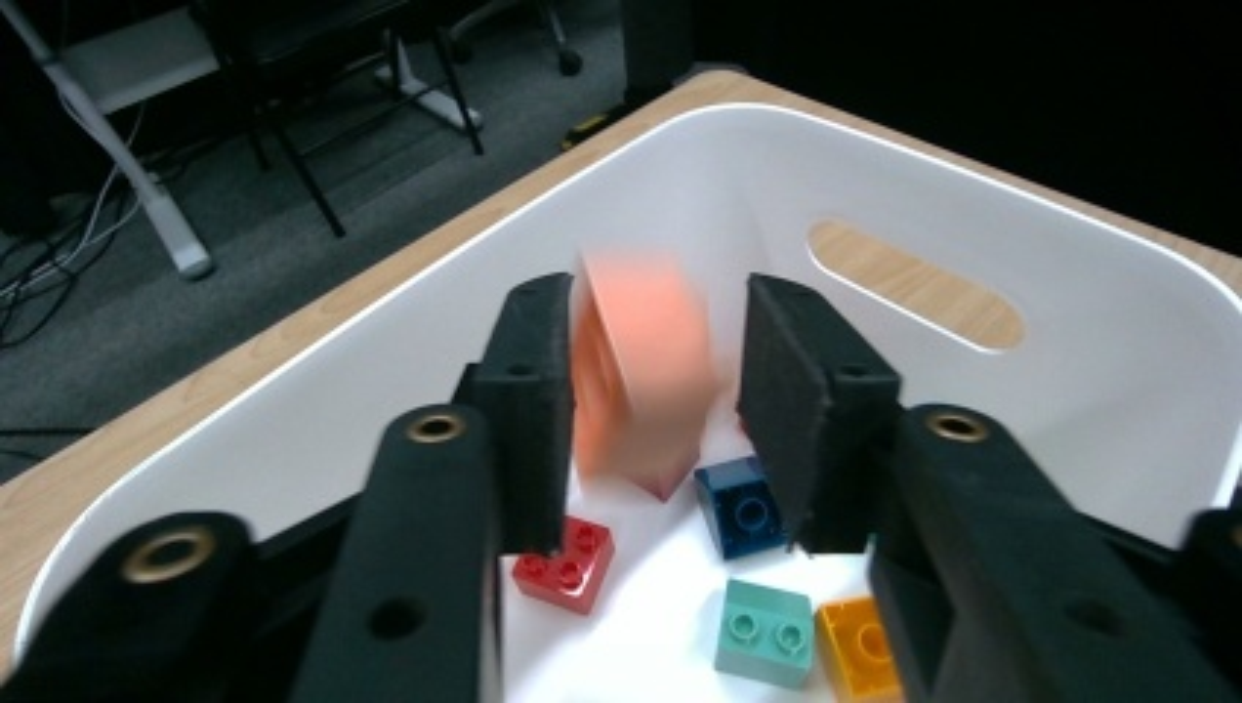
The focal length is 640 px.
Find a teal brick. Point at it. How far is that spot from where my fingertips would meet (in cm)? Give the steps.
Where the fingertips would meet: pixel (648, 324), depth ~ 10.8 cm
Teal brick: pixel (771, 631), depth ~ 22.2 cm
Forward = object depth - fingertip depth = 22.2 - 10.8 = 11.4 cm
Right of the fingertips ~ 4.8 cm
Down from the fingertips ~ 10.2 cm
Distance = sqrt(forward**2 + right**2 + down**2) = sqrt(11.4**2 + 4.8**2 + 10.2**2) = 16.0 cm
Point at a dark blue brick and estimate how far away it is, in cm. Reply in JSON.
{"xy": [748, 505], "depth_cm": 26.0}
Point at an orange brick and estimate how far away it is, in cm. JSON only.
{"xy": [856, 645], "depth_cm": 21.9}
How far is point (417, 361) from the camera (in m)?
0.198
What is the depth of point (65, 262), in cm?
157.8
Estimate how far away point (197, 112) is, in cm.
184.3
